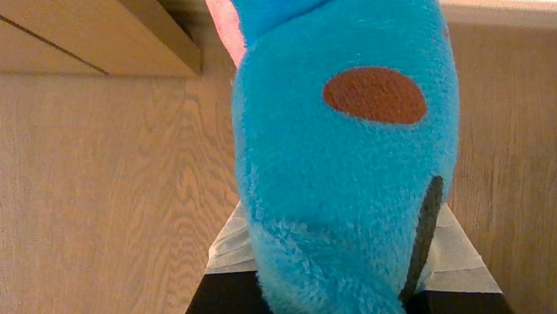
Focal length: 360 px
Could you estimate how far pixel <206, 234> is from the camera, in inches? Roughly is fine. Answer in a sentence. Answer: Pixel <206, 234> sits 23 in from the camera.
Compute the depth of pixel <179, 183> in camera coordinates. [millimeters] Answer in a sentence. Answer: From the lens, pixel <179, 183> is about 605 mm away.
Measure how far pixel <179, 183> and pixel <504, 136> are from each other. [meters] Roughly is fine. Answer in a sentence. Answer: From pixel <179, 183> to pixel <504, 136> it is 0.54 m.
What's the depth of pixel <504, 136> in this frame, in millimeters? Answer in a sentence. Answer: From the lens, pixel <504, 136> is about 571 mm away.
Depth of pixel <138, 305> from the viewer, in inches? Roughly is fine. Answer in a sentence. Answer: Pixel <138, 305> lies at roughly 24 in from the camera.
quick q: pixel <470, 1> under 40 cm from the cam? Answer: No
